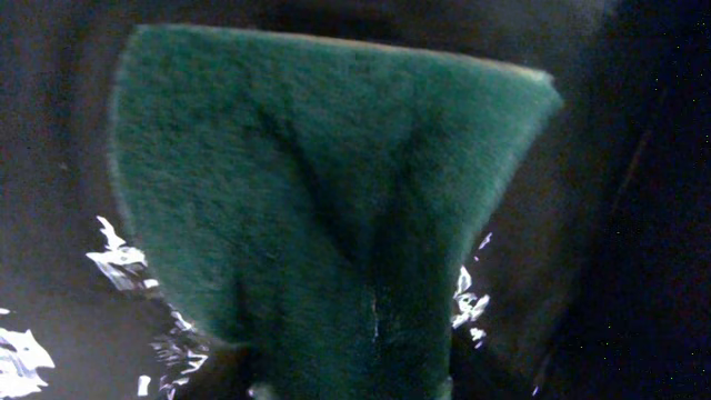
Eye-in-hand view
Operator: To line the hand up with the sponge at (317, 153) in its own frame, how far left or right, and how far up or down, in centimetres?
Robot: left by 0.9, up by 4.4
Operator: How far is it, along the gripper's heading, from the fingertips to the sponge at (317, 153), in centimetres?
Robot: 1.4
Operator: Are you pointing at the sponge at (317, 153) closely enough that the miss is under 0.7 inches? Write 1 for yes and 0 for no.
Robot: 0
